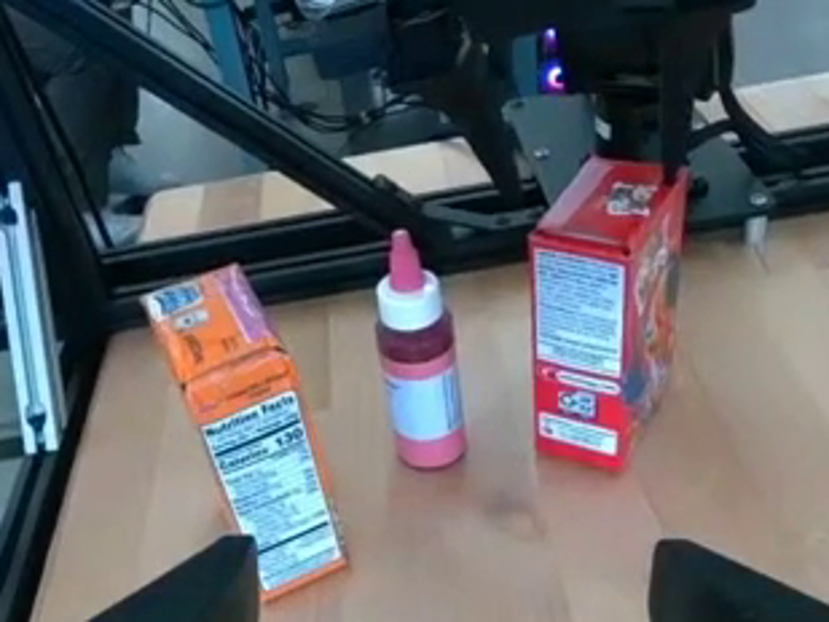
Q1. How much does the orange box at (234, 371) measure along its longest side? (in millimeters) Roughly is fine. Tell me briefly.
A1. Measured along its longest side, the orange box at (234, 371) is about 135 mm.

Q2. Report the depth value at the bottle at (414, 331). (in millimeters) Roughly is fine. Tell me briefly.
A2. The bottle at (414, 331) is at a depth of 371 mm.

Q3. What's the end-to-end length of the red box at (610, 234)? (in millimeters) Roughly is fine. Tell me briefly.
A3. The estimated length of the red box at (610, 234) is 132 mm.

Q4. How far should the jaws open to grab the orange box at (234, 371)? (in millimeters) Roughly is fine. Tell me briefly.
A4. The orange box at (234, 371) is roughly 38 mm across.

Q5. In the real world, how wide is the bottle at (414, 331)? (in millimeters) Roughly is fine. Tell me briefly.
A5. The width of the bottle at (414, 331) is 32 mm.

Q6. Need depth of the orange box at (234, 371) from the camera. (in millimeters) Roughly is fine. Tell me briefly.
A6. From the lens, the orange box at (234, 371) is about 304 mm away.

